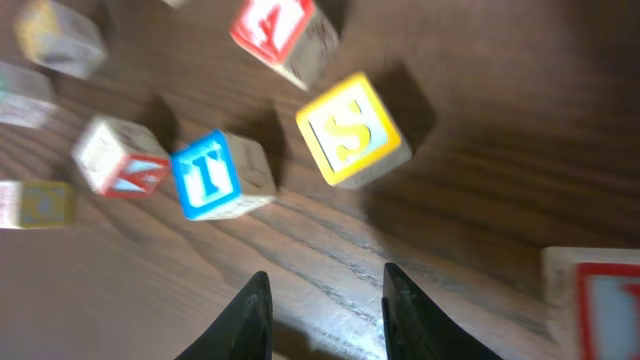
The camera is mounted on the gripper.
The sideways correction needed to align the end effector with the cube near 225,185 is 1.5 in to the left.
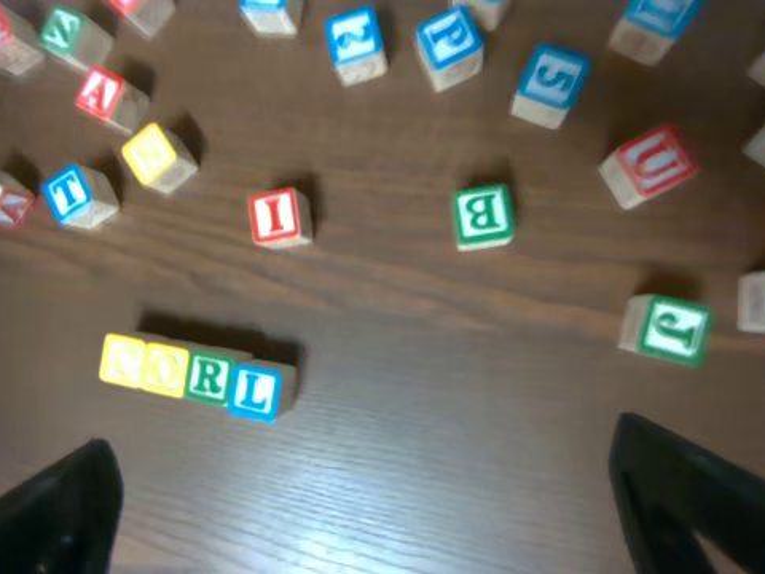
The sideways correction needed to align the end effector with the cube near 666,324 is 6.4 in to the right.
